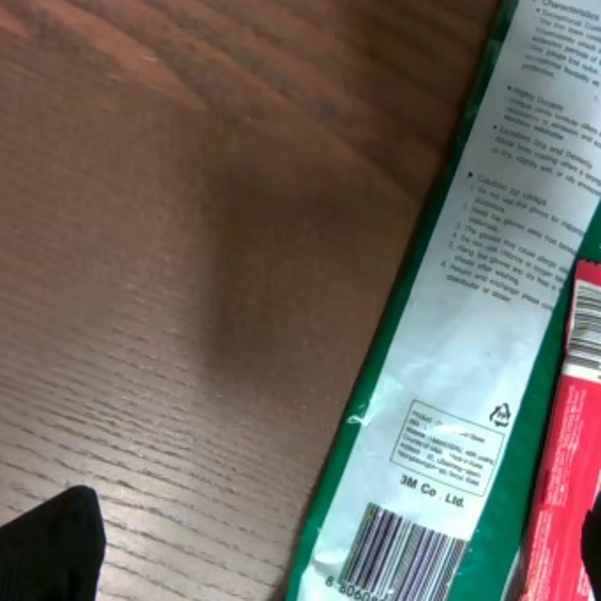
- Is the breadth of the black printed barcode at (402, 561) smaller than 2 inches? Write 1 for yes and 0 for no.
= 1
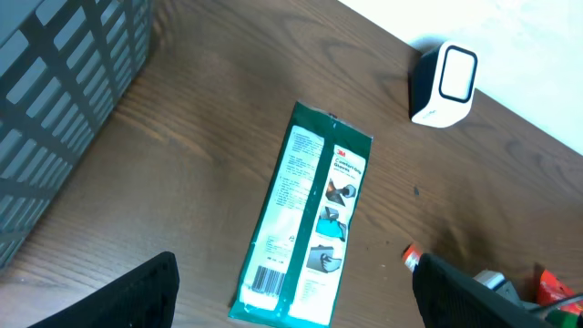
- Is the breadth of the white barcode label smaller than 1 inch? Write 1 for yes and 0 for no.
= 0
